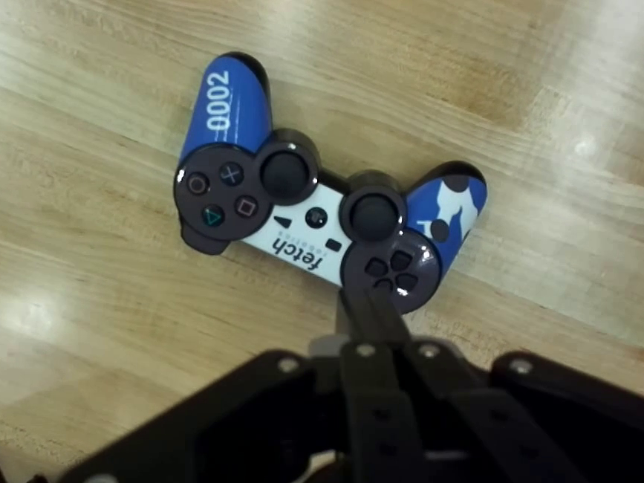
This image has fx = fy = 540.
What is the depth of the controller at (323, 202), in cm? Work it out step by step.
True size ≈ 13.9 cm
Edges: (187, 135), (449, 264)
Size in pixels = sqrt((449 - 187)^2 + (264 - 135)^2) = 292 px
Distance from the camera = focal length * true size / size in pixels = 540 * 13.9 / 292 = 25.7 cm
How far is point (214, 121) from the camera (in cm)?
25.3
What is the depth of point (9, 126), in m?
0.298
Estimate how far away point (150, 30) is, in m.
0.281
